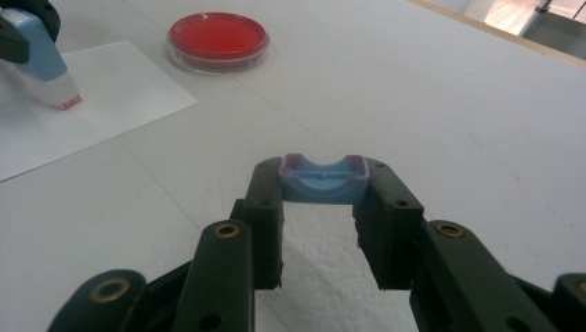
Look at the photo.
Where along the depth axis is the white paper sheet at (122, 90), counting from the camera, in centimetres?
approximately 20.0 cm
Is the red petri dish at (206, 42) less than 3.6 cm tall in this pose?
yes
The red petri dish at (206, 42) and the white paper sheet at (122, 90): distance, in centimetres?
approximately 7.2 cm
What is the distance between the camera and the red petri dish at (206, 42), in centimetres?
approximately 23.0 cm
